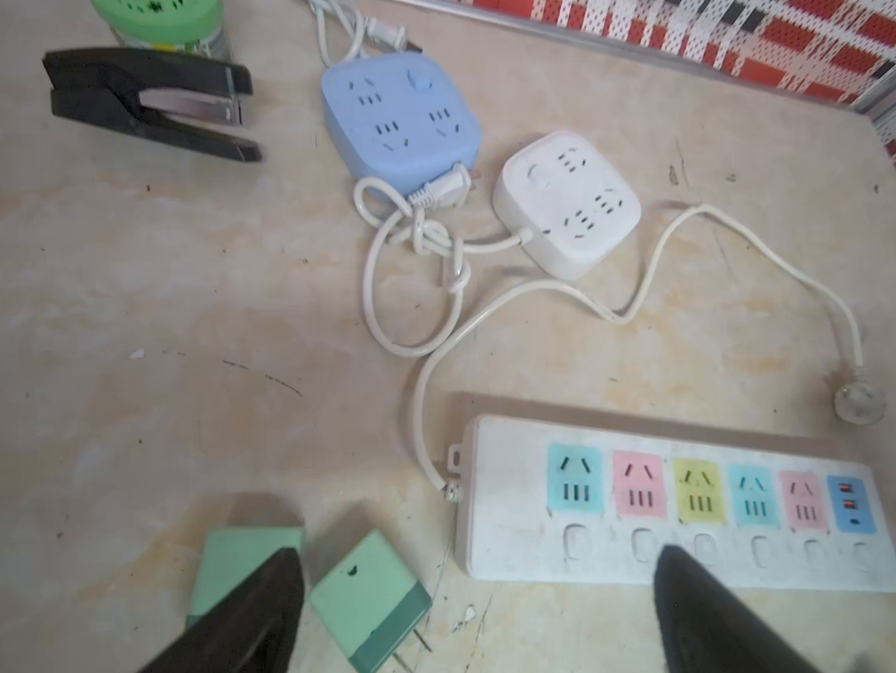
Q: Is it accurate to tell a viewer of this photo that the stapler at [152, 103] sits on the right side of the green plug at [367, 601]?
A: no
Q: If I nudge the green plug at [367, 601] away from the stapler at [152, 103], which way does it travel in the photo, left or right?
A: right
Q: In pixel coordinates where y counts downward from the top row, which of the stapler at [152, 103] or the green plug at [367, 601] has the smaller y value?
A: the stapler
